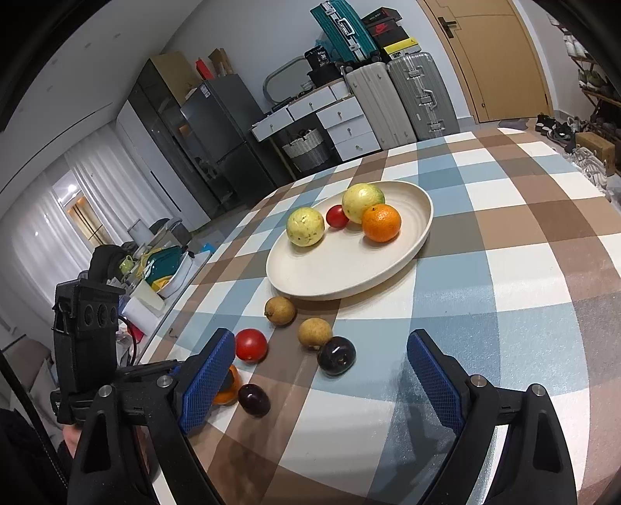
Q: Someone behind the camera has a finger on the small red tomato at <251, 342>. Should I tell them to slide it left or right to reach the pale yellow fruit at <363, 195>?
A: right
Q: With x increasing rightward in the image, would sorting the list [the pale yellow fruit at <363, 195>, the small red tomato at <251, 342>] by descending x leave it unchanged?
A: yes
